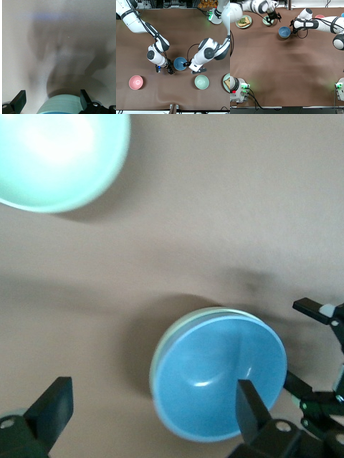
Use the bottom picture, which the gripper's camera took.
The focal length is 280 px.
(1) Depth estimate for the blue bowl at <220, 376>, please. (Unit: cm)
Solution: Roughly 31.6 centimetres
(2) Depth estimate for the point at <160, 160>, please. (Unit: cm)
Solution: Roughly 26.9 centimetres
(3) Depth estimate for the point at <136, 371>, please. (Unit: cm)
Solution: Roughly 31.8 centimetres
